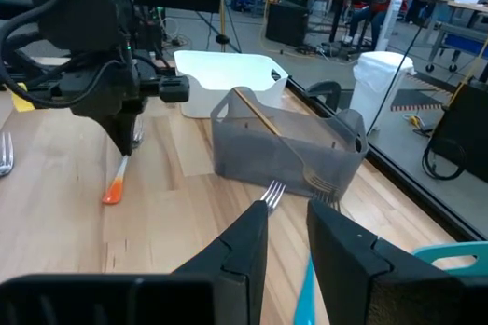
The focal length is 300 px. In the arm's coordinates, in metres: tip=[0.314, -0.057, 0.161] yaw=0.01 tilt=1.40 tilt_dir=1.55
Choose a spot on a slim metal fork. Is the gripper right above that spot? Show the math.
Slim metal fork: pixel (0, 154)
Where the gripper would land: below the picture
Gap right in the picture ≈ -0.318 m
Gap up in the picture ≈ 0.238 m
Picture right, in the arm's axes = (cos(yaw), sin(yaw)) = (cos(0.01), sin(0.01)) = (1.000, 0.010)
Picture up, in the arm's axes = (-sin(yaw), cos(yaw)) = (-0.010, 1.000)
Move = gap right × picture right + gap up × picture up = -0.318 × (1.000, 0.010) + 0.238 × (-0.010, 1.000) = (-0.320, 0.235) m
Goal = tip + move = (0.314, -0.057) + (-0.320, 0.235) = (-0.006, 0.178) m
Length of the move = √((-0.320)² + 0.235²) = 0.397 m
Lined up (within 0.02 m)? 0.397 ≥ 0.02, so no
